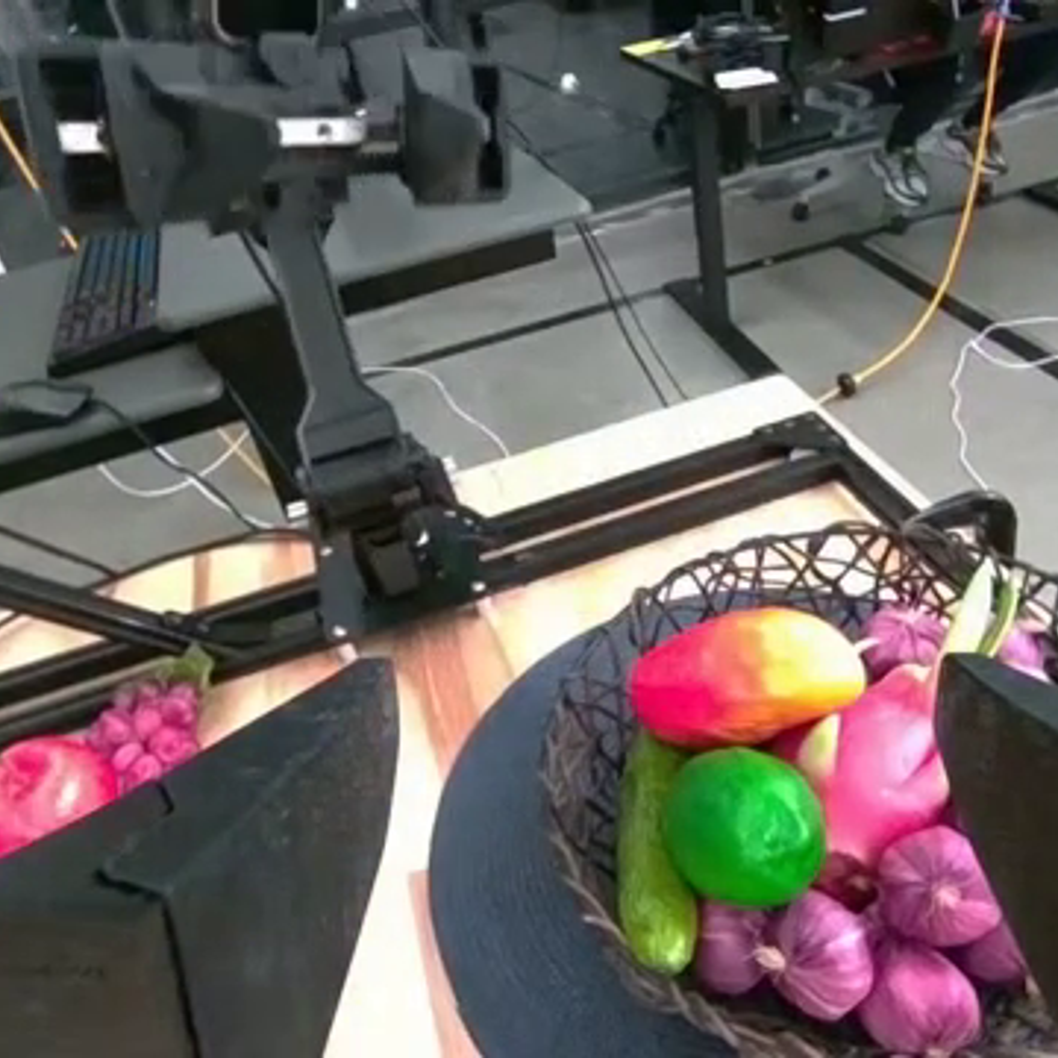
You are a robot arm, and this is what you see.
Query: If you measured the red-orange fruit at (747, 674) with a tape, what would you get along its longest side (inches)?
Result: I'd put the red-orange fruit at (747, 674) at 4.2 in.
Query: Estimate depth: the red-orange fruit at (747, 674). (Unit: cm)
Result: Roughly 44.4 cm.
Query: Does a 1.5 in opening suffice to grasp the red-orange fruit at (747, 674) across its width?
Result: No.
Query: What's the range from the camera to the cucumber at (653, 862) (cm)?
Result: Roughly 43.0 cm.
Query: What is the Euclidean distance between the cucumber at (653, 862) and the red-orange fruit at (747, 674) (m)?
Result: Roughly 0.095 m.
